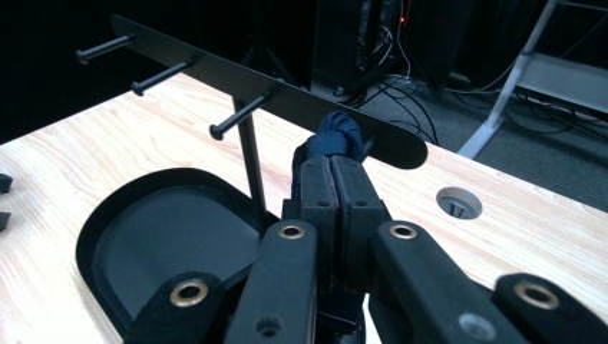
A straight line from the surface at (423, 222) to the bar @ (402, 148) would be 21.7 cm long.
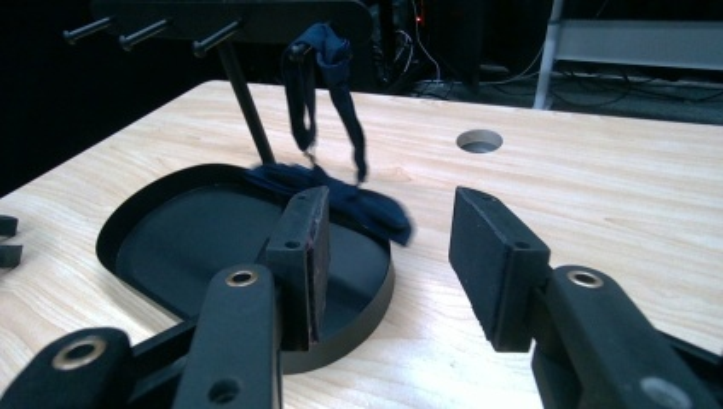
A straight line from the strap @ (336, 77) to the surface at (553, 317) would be 16.3 cm long.
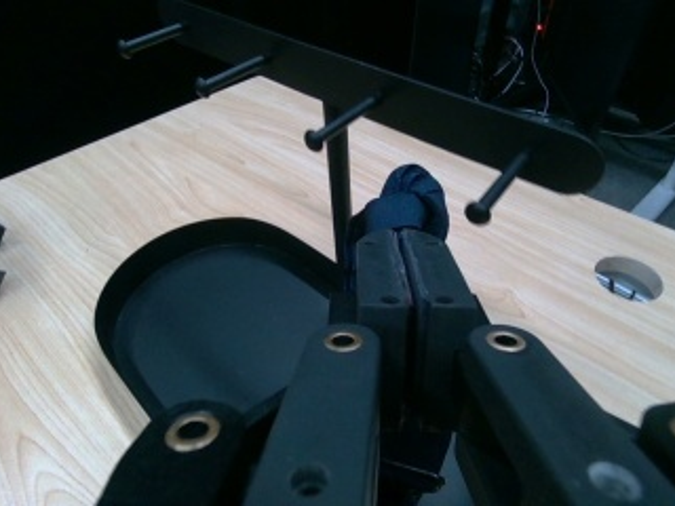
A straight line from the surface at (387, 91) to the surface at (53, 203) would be 41.6 cm long.
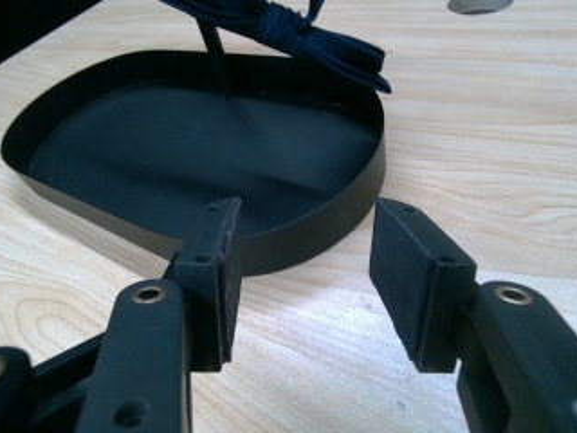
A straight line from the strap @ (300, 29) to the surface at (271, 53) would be 17.8 cm long.
